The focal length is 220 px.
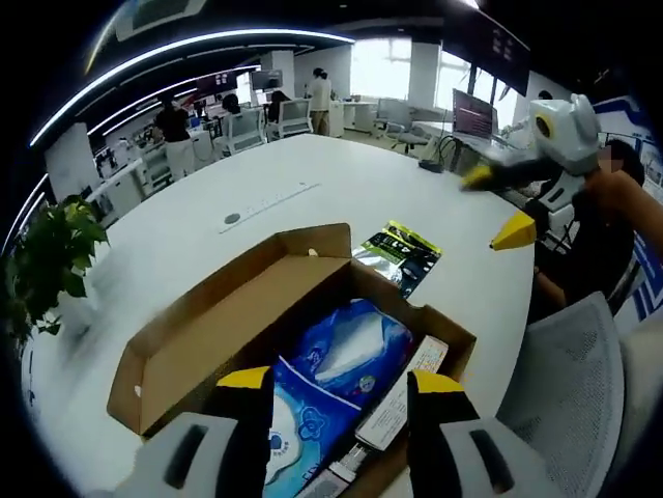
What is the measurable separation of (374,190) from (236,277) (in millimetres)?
401

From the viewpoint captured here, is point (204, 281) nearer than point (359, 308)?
No

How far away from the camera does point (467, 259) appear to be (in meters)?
0.365

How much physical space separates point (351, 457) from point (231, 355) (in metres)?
0.144

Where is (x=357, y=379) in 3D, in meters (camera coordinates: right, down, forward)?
(0.014, 0.097, 0.179)

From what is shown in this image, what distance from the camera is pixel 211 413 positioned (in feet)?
0.165

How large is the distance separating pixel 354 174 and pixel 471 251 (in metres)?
0.396

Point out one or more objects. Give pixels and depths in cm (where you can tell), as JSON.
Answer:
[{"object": "white paper strip", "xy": [401, 396], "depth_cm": 15.8}, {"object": "seated person", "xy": [611, 219]}, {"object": "grey mesh chair", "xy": [580, 394]}, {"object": "flush power strip", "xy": [271, 203], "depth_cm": 48.6}, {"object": "brown cardboard shoe box", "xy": [221, 330], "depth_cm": 20.3}]

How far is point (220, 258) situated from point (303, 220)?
182 mm

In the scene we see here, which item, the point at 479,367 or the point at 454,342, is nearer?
the point at 454,342

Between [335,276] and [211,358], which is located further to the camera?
[335,276]

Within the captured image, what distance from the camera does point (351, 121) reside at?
151.11 inches

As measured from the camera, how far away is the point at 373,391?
0.572 feet

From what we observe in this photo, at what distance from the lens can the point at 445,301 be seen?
302 mm

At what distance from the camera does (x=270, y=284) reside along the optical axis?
0.260 m

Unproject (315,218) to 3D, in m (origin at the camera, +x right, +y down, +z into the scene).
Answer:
(-0.055, -0.108, 0.439)

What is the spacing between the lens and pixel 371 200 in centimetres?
49.3

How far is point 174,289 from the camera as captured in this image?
30.6cm
